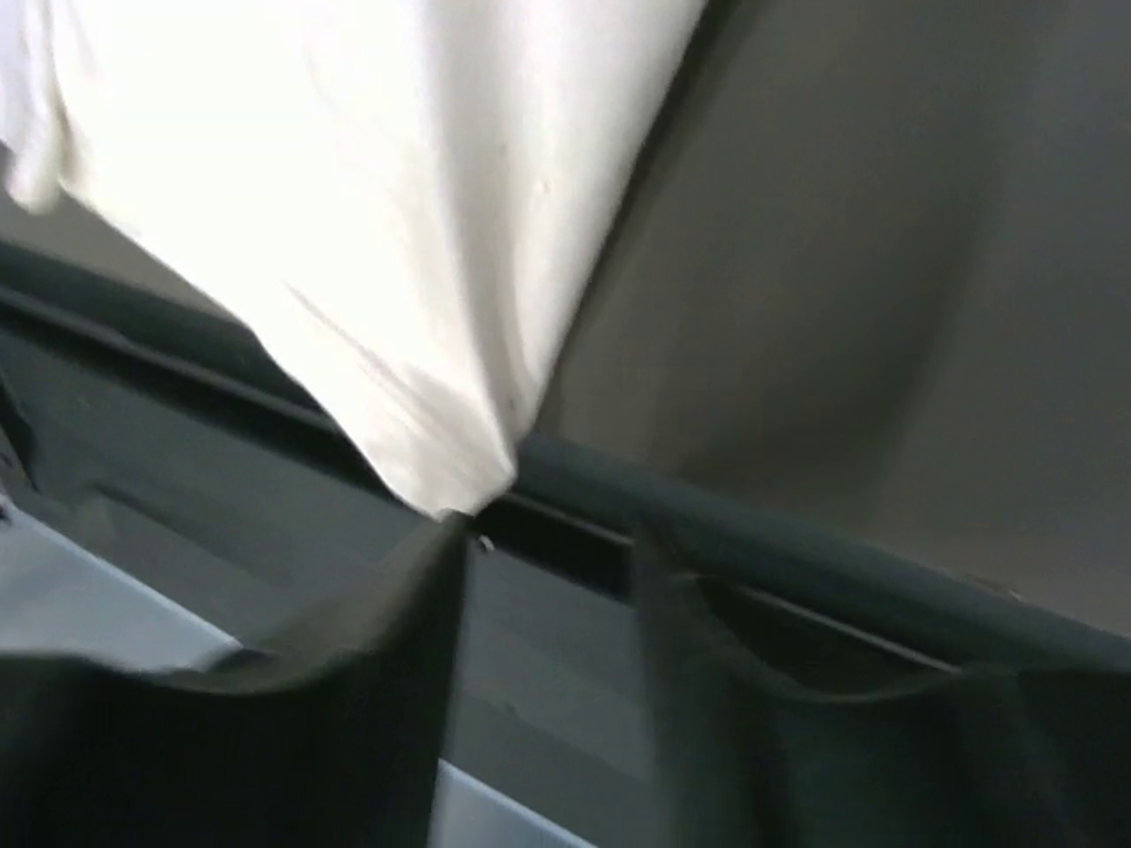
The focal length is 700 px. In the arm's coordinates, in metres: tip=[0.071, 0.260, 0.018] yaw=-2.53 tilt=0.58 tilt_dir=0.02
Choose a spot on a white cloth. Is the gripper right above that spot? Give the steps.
White cloth: at (386, 181)
Going straight down, the gripper lands at: (579, 487)
Gap right in the image ≈ -0.038 m
Gap up in the image ≈ 0.066 m
Image right, in the arm's axes = (cos(yaw), sin(yaw)) = (cos(-2.53), sin(-2.53)) = (-0.819, -0.574)
Image up, in the arm's axes = (-sin(yaw), cos(yaw)) = (0.574, -0.819)
Move = gap right × image right + gap up × image up = -0.038 × (-0.819, -0.574) + 0.066 × (0.574, -0.819) = (0.069, -0.032) m
Goal = tip + move = (0.071, 0.260) + (0.069, -0.032) = (0.140, 0.228) m
Length of the move = √(0.069² + (-0.032)²) = 0.076 m
Lined up (within 0.02 m)? 0.076 ≥ 0.02, so no
